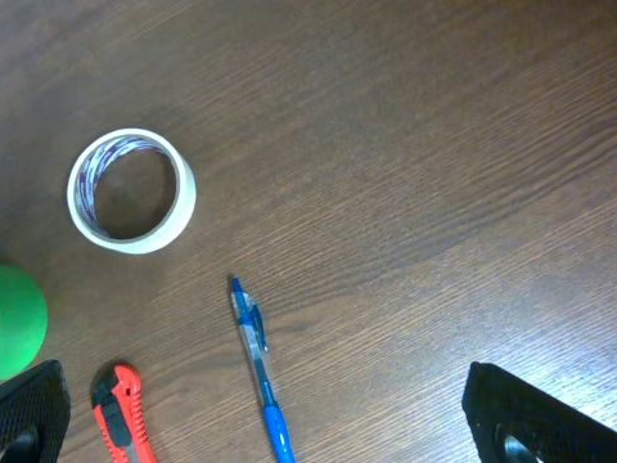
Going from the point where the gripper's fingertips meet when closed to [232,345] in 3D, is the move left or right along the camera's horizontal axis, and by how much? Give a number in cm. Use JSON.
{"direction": "left", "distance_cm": 4.6}

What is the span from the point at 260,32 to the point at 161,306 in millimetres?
230

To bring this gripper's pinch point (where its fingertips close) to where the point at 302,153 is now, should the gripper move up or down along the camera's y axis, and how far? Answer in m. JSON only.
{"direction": "up", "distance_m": 0.093}

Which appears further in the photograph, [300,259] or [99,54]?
[99,54]

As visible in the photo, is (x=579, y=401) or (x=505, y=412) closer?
(x=505, y=412)

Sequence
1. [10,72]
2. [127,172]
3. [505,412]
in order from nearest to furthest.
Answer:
[505,412], [127,172], [10,72]

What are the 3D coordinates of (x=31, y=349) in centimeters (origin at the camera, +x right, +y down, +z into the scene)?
(-20.2, 8.6, 28.5)

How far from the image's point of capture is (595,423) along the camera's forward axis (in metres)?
0.07

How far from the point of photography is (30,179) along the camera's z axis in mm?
319

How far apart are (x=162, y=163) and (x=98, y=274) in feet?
0.32

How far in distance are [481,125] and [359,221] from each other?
0.375 ft

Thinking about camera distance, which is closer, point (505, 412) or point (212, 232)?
point (505, 412)

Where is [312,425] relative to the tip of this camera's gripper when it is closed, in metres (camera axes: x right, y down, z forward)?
(0.012, 0.096, 0.187)

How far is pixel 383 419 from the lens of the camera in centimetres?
28.1

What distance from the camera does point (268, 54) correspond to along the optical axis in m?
0.33

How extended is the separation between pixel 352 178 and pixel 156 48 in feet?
0.65

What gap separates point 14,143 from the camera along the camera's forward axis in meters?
0.33

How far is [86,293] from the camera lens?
30.1cm

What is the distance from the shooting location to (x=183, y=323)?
29.5cm

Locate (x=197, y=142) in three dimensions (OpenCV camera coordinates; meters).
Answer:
(-0.087, -0.070, 0.320)

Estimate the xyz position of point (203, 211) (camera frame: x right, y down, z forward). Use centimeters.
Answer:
(-8.0, -1.5, 31.0)

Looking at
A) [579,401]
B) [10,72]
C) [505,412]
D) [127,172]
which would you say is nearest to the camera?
[505,412]

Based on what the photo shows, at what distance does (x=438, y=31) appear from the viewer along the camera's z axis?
330 millimetres

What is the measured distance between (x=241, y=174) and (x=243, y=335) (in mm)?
119

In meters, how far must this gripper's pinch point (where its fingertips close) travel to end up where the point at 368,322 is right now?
0.21

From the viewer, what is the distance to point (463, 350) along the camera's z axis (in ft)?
0.94

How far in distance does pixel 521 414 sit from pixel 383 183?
241 millimetres
